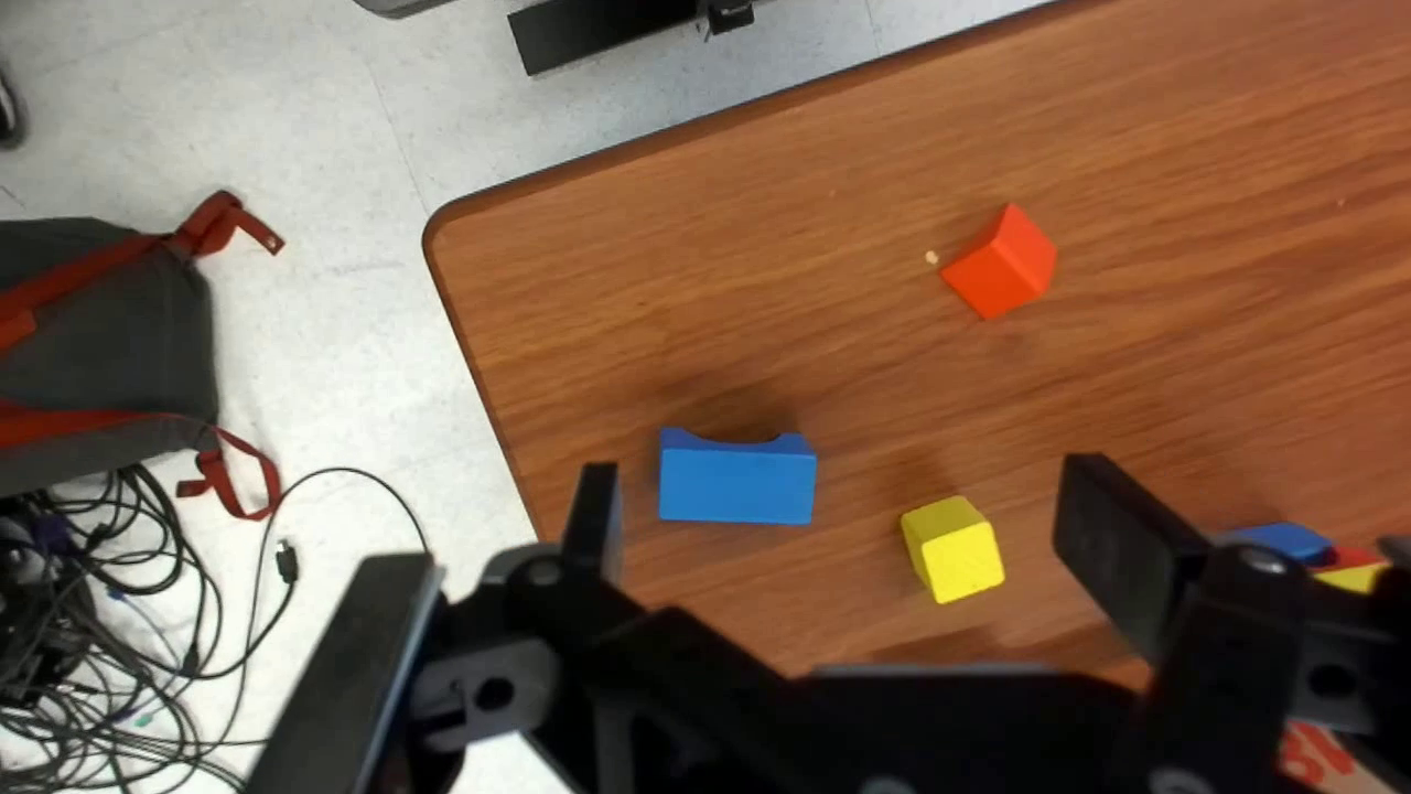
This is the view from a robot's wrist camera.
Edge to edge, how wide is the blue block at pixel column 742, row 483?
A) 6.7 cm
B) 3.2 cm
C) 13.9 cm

B

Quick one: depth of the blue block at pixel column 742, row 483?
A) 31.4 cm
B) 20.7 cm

A

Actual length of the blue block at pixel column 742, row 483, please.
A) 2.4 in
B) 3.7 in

A

